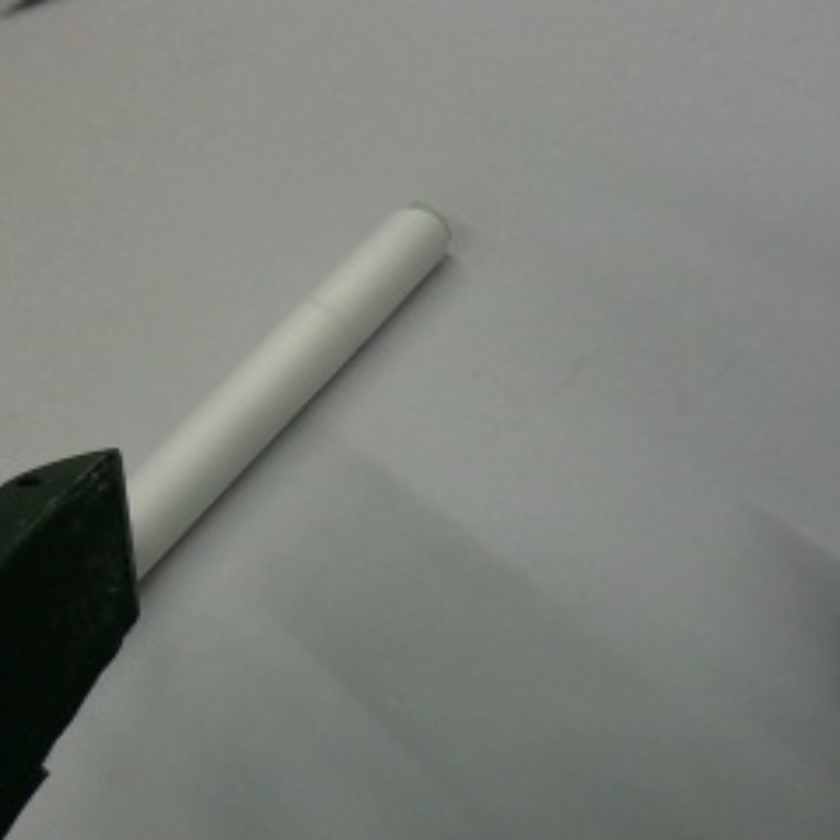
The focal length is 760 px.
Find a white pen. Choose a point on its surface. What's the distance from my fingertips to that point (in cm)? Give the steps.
Where the fingertips would meet: at (489, 463), depth ≈ 11.2 cm
White pen: at (292, 358), depth ≈ 13.5 cm
Forward = object depth - fingertip depth = 13.5 - 11.2 = 2.3 cm
Right of the fingertips ≈ -3.3 cm
Down from the fingertips ≈ -1.7 cm
Straight-line distance = sqrt(forward^2 + right^2 + down^2) = sqrt(2.3^2 + (-3.3)^2 + (-1.7)^2) = 4.4 cm
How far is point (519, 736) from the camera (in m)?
0.105
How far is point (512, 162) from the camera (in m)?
0.157
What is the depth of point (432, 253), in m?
0.144
